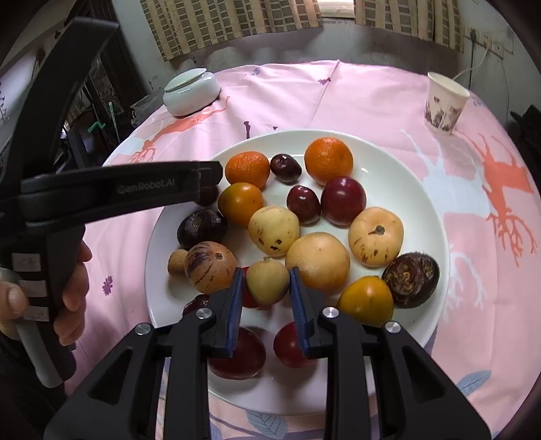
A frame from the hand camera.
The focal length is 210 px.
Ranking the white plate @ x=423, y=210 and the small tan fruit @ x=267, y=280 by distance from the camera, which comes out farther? The white plate is further away.
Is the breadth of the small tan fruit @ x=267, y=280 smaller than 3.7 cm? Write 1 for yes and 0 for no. 1
